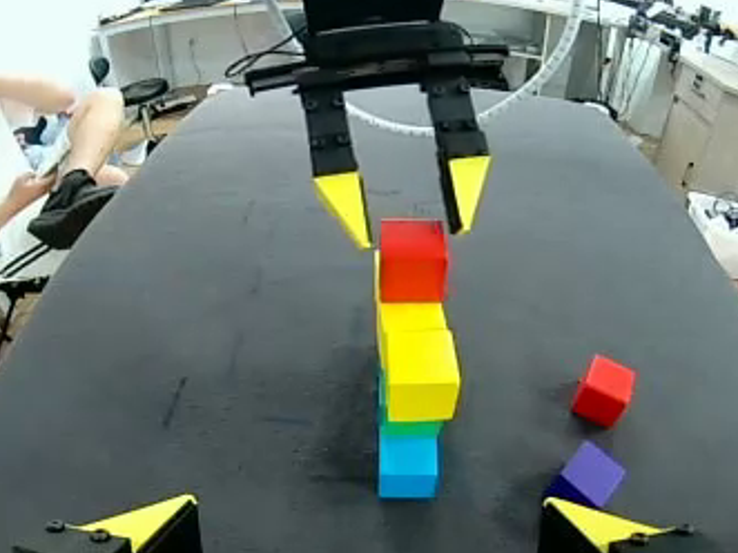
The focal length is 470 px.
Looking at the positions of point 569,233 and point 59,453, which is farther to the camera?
point 569,233

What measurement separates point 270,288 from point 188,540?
0.930 ft

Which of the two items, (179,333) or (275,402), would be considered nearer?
(275,402)

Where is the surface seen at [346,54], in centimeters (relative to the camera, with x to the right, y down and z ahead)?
(-1.1, -11.2, 21.8)

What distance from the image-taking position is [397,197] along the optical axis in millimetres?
470

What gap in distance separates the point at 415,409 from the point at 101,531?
15.3 centimetres

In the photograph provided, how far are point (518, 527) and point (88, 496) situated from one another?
0.257m

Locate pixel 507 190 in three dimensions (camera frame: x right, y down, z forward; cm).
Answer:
(14.8, -9.5, 48.7)

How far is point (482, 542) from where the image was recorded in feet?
0.710

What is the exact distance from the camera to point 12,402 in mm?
274

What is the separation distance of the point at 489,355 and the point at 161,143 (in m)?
0.526

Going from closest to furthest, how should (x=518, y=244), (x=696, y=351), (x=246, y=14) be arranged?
(x=696, y=351) → (x=518, y=244) → (x=246, y=14)

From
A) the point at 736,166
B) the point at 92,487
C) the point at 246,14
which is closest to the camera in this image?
the point at 92,487

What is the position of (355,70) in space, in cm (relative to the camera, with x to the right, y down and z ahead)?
(-0.7, -10.5, 22.3)

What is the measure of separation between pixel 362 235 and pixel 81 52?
275.6cm

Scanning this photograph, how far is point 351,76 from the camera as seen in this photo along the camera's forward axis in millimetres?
222

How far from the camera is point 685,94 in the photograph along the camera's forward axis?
64.69 inches

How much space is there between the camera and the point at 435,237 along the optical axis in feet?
0.725

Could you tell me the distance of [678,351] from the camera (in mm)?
318

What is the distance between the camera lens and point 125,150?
7.631ft

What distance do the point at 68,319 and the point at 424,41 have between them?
0.344 meters

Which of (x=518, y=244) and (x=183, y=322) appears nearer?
(x=183, y=322)

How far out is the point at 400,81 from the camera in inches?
9.28
